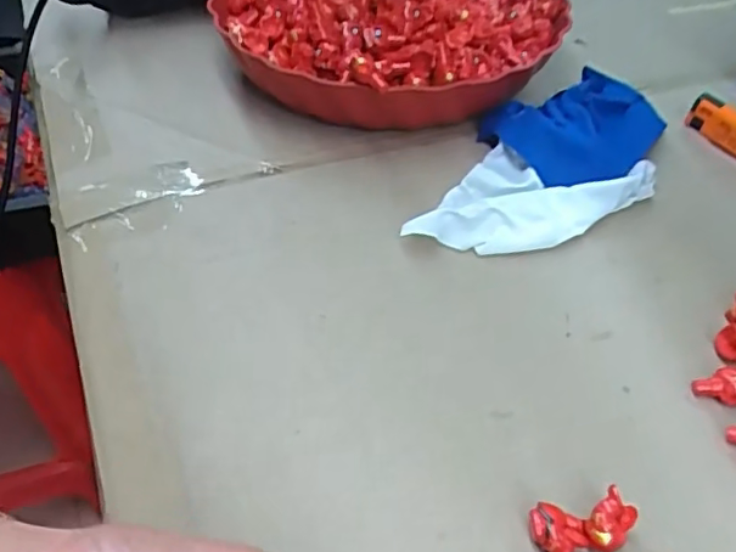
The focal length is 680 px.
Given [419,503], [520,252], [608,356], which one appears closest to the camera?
[419,503]

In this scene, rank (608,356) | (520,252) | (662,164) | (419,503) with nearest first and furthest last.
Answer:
(419,503)
(608,356)
(520,252)
(662,164)

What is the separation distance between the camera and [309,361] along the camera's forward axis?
31.8 cm

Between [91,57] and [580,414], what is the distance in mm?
409

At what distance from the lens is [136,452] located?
0.954ft

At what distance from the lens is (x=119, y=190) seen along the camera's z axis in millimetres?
393

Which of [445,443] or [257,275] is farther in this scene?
[257,275]

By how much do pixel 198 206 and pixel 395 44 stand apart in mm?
155

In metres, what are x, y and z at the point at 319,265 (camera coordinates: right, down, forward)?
(-0.025, -0.005, 0.352)

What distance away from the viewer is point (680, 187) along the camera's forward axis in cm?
41.7

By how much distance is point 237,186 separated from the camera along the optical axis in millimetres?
394

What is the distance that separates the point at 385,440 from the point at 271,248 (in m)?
0.125

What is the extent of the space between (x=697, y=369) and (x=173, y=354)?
0.247 m

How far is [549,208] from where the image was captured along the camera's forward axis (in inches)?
14.82

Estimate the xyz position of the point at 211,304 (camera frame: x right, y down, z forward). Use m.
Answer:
(-0.080, 0.014, 0.343)

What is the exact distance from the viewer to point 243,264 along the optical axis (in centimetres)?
35.7

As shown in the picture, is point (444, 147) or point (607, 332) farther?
point (444, 147)

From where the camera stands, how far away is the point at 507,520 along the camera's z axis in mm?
278

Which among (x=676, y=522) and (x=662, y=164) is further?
(x=662, y=164)

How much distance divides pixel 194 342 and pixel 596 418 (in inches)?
7.47

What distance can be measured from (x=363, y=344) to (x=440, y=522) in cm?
8.6

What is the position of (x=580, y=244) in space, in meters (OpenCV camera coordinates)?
(0.113, -0.017, 0.371)

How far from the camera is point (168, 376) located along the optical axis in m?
0.317
